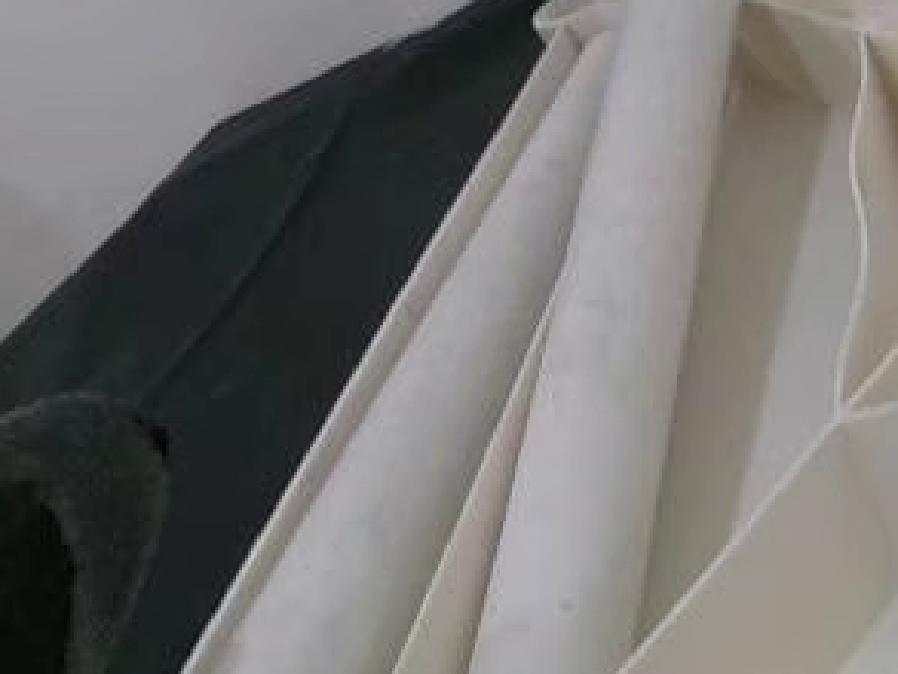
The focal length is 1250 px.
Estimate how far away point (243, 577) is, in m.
0.24
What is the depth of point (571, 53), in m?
0.41
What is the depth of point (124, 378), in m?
0.49
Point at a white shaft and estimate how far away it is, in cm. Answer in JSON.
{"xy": [559, 623], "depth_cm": 18.6}
